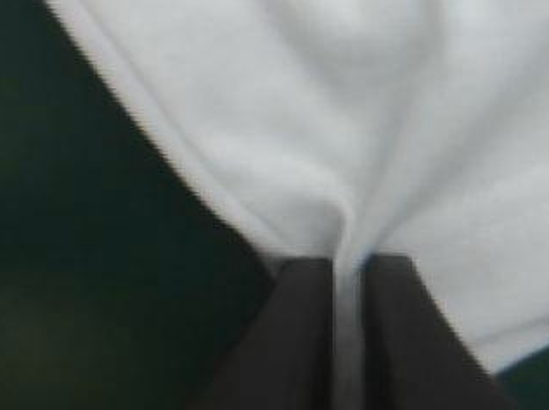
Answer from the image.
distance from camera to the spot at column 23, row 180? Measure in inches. 4.3 inches
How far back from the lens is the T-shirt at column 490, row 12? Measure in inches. 4.0 inches
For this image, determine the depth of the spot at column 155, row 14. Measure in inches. 3.9 inches
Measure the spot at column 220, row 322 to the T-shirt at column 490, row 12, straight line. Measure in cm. 5.2 centimetres
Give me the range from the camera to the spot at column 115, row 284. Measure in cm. 11.4 centimetres
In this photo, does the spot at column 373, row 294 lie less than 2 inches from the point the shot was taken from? nope
